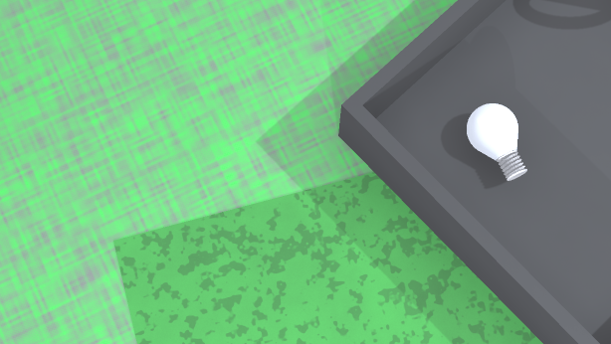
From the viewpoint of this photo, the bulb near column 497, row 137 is 80.3 centimetres away.
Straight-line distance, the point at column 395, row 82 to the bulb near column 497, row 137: 8.4 centimetres.
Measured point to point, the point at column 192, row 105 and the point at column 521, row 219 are 25.8 centimetres apart.
